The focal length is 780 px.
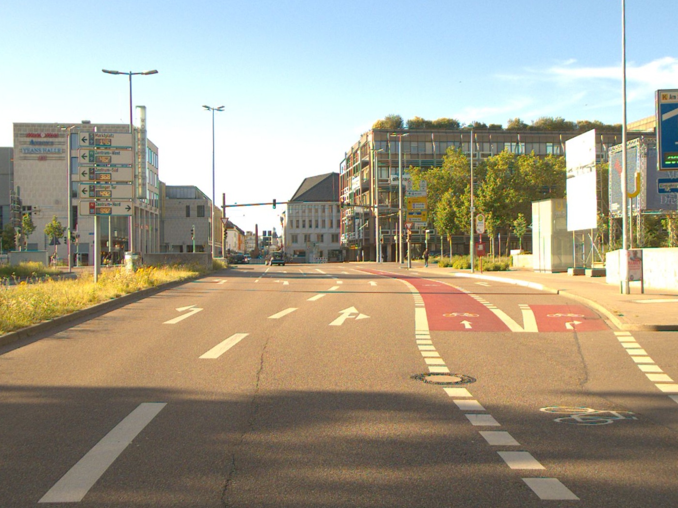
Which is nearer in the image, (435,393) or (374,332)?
(435,393)

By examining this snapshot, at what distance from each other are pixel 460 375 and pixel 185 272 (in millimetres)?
29582

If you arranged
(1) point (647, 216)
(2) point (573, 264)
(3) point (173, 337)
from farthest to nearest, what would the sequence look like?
(1) point (647, 216) → (2) point (573, 264) → (3) point (173, 337)

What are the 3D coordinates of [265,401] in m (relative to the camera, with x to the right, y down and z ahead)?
(-0.73, 1.40, 7.82)

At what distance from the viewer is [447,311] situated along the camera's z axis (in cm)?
1779

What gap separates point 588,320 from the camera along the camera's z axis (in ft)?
51.7

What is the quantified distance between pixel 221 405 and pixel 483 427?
253 cm

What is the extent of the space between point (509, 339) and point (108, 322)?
7649mm

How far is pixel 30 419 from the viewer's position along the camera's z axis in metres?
6.91

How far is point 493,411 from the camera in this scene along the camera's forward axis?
7.57m

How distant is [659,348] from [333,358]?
486 centimetres

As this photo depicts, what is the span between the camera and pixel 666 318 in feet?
48.5

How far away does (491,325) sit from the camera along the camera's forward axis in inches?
588

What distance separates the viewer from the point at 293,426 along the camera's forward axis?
6.77 meters

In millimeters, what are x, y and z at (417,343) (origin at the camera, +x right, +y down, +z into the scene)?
(1256, 1367, 12481)

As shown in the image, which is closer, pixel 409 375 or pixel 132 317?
pixel 409 375

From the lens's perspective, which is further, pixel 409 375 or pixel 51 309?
pixel 51 309

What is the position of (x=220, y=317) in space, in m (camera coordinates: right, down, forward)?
(-2.49, 1.28, 16.49)

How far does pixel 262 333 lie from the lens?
13546mm

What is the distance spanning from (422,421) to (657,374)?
13.1 ft

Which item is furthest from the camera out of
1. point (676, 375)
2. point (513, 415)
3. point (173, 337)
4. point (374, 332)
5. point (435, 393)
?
point (374, 332)

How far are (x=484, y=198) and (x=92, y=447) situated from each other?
50735 millimetres

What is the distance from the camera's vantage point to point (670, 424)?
6.98 m
